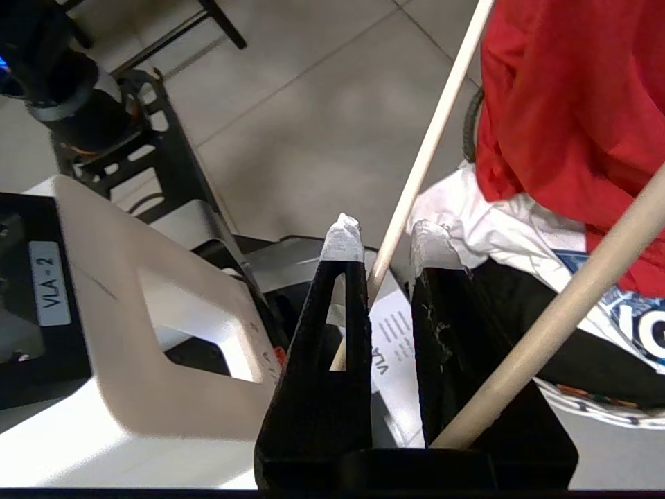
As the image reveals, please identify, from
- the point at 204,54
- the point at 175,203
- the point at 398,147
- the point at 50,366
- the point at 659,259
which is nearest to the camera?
the point at 50,366

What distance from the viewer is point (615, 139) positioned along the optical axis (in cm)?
33.8

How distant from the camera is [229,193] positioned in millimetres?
1042

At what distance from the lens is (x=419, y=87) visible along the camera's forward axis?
100.6 centimetres

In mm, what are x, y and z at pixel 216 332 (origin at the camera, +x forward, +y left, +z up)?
(379, 97, -69)

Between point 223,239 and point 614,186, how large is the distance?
0.379 m

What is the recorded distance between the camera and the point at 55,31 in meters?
0.401

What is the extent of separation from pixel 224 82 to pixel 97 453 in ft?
3.650

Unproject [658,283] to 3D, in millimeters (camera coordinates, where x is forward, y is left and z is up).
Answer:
(408, -308, -32)

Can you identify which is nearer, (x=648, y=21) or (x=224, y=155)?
(x=648, y=21)

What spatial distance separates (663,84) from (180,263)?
36.8cm

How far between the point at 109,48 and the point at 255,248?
1003mm

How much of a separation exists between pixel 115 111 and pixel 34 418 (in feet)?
1.315

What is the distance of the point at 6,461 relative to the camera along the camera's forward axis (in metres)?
0.178

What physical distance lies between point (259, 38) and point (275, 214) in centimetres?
51.2

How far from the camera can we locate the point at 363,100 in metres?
1.032

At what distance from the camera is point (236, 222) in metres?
1.017

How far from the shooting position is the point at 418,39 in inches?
41.32

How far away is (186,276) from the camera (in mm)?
325

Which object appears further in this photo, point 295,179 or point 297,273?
point 295,179

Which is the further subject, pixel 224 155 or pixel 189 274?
pixel 224 155

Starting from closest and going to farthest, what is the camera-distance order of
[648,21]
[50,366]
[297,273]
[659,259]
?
[50,366]
[648,21]
[659,259]
[297,273]

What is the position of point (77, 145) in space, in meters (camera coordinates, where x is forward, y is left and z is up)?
(0.500, 0.281, 0.114)
